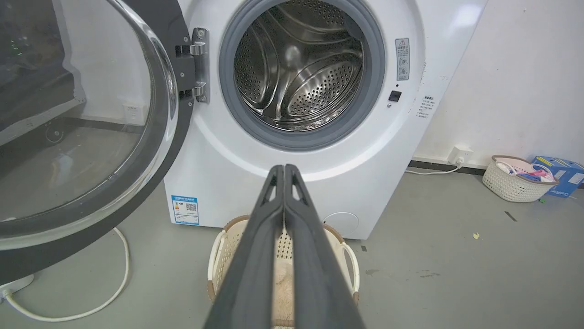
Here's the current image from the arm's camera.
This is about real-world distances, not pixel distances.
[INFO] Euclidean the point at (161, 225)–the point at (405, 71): 759 mm.
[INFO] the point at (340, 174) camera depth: 563 mm.
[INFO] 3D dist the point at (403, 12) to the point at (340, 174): 358 mm.
